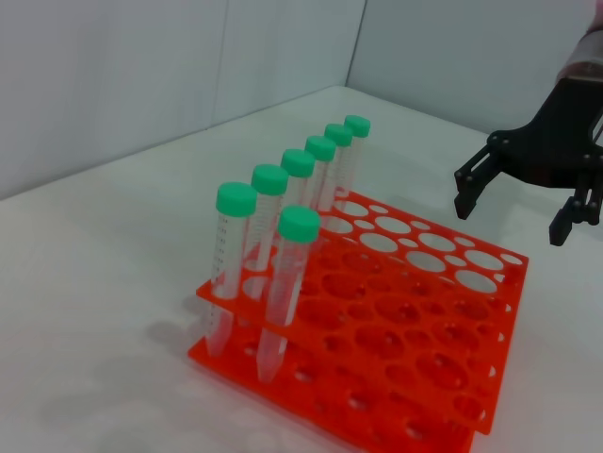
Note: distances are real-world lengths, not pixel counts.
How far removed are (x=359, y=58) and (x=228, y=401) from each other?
2.416 ft

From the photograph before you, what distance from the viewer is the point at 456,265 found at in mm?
422

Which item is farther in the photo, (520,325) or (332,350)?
(520,325)

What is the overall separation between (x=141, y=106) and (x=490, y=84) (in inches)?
21.57

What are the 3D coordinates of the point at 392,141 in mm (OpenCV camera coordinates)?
(132, -119, 777)

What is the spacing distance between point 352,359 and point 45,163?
1.063ft

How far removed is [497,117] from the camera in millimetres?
882

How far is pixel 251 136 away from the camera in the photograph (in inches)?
26.93

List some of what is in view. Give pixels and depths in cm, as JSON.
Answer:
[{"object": "rack", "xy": [490, 415], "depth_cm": 28.9}]

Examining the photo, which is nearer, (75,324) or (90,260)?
(75,324)

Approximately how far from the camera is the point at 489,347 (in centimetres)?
33.8

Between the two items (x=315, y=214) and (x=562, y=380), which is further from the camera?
(x=562, y=380)

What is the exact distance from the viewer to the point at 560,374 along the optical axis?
1.361ft

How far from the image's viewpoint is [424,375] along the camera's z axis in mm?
321

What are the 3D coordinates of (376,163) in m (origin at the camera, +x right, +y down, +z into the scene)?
(0.099, -0.079, 0.695)

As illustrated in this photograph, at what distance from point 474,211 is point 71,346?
0.45 meters

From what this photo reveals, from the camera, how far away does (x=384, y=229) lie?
0.44 m

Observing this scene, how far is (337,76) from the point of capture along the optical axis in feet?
3.08
